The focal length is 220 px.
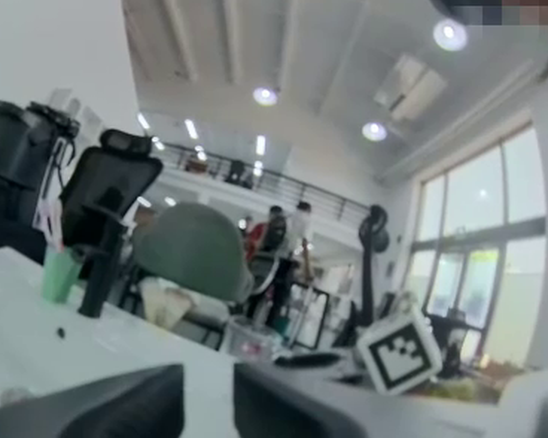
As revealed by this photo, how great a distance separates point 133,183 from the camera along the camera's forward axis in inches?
37.36

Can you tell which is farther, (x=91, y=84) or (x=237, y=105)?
(x=237, y=105)

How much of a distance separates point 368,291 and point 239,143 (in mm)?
6021

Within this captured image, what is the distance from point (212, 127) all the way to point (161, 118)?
162.5cm

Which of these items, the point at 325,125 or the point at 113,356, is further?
the point at 325,125

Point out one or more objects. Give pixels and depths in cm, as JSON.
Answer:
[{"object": "green cup", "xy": [58, 276], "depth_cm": 24.9}]

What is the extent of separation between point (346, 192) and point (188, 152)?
15.017 ft

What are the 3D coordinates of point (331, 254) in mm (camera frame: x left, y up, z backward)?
(-1559, -911, -6178)

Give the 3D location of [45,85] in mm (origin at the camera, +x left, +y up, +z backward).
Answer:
(2083, 1472, -1354)

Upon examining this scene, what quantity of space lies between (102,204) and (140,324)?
82.3cm

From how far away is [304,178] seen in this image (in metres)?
6.350

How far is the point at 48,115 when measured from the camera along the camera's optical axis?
0.791 meters

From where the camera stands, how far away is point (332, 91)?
18.839 feet

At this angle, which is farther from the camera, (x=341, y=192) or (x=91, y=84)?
(x=341, y=192)

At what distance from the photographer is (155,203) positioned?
18.944ft

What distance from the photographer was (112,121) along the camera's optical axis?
2589 mm

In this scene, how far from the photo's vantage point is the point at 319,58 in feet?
16.781

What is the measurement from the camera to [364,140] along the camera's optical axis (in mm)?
6609
